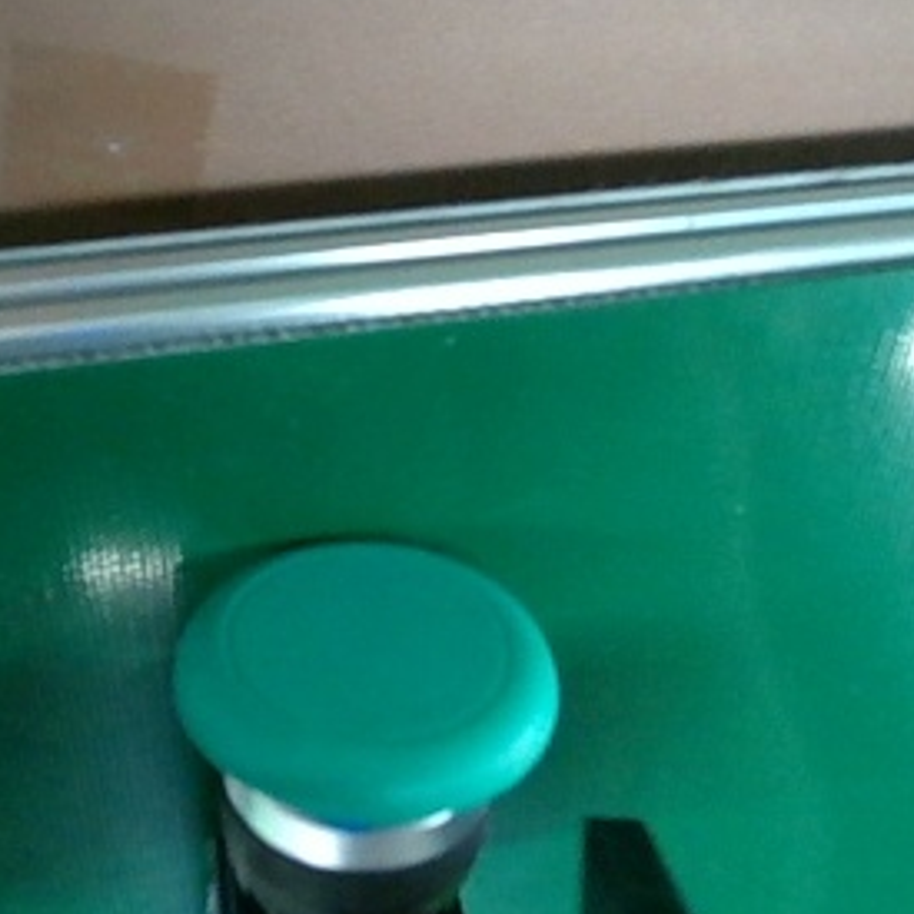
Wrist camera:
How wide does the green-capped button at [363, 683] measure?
0.041 m
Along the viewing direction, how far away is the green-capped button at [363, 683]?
0.136 m
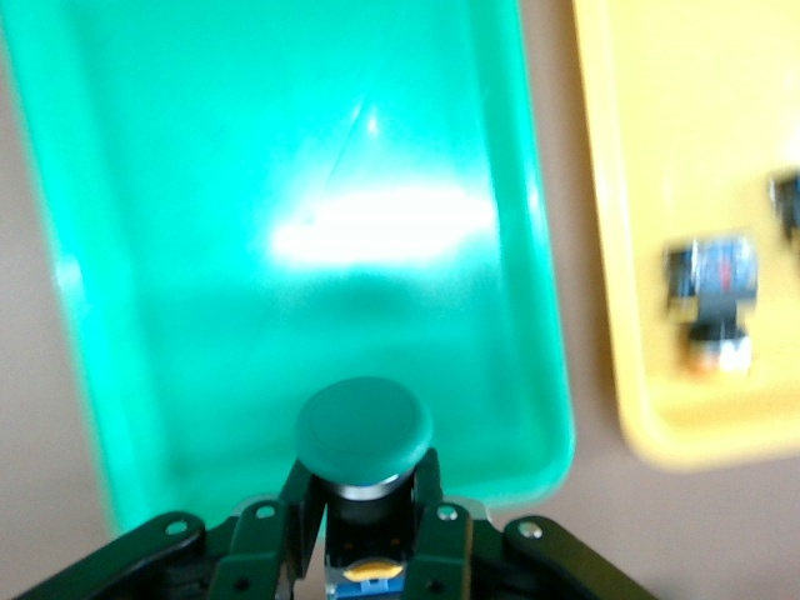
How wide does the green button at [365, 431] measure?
0.038 m
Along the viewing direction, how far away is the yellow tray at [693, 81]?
0.274 m
